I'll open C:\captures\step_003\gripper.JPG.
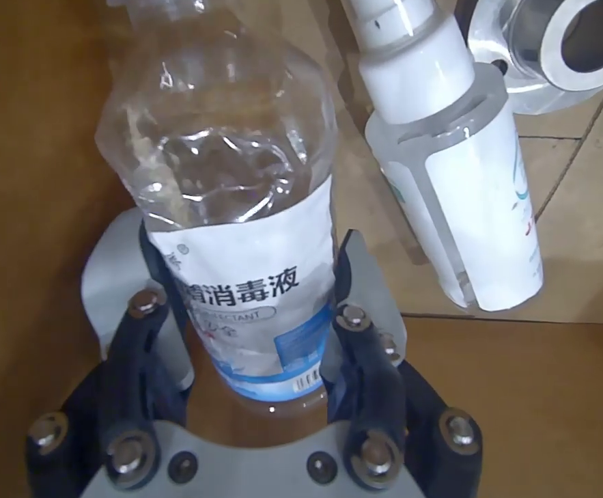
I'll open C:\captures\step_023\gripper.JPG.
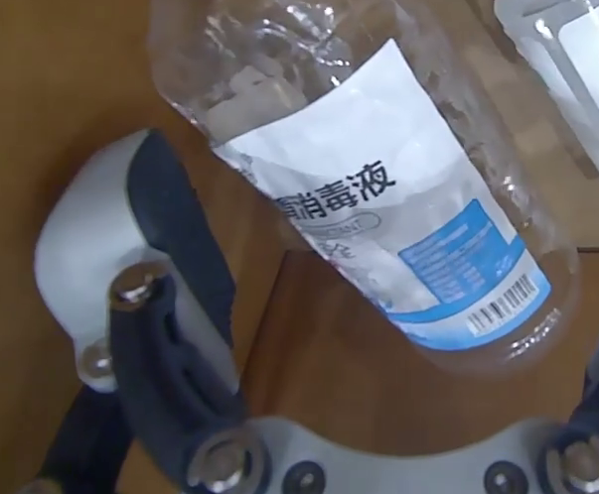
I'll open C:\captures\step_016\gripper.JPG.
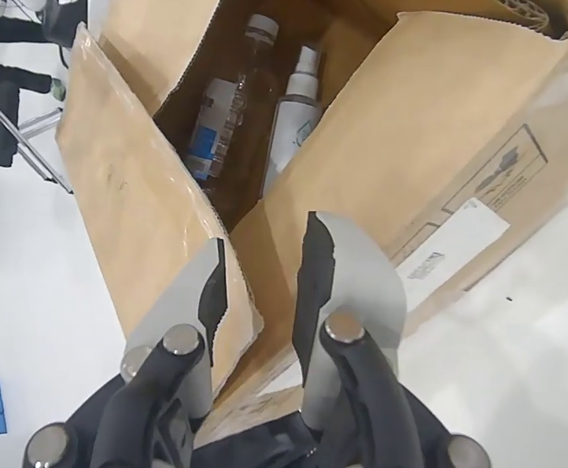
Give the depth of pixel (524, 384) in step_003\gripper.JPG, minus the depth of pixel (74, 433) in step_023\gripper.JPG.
8.2 cm
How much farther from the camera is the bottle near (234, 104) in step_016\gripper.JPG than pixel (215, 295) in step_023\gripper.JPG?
21.0 cm
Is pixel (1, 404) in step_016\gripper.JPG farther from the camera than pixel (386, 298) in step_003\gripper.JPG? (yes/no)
yes
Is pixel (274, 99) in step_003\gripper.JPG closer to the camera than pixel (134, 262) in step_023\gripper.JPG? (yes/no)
yes
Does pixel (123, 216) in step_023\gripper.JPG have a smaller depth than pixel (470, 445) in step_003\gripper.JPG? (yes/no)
no
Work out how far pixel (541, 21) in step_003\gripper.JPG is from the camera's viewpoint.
9.5 cm
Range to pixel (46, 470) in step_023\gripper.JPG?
8.7 cm
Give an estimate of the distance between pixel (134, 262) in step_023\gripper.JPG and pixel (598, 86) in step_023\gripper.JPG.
11.7 cm
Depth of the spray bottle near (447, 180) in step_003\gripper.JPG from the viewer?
10.9 cm
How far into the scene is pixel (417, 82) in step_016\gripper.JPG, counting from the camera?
13.9 cm
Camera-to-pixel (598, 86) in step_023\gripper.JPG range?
10.8 cm
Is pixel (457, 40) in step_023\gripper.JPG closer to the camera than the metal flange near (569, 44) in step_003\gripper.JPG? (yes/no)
no
